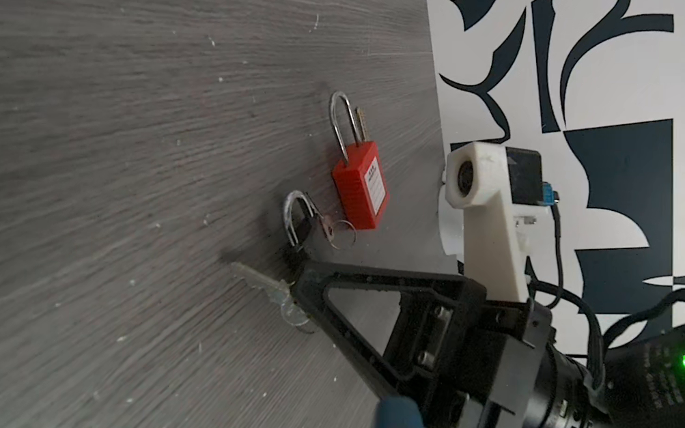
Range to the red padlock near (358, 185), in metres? The depth is 0.30 metres.
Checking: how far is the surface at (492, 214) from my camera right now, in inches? 9 inches.
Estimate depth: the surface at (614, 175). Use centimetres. Somewhere near 59 centimetres.
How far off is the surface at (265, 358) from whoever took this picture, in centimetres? Estimated at 23 centimetres.
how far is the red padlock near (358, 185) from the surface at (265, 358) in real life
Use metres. Looks like 0.12 metres.
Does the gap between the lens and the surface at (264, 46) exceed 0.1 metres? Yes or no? yes
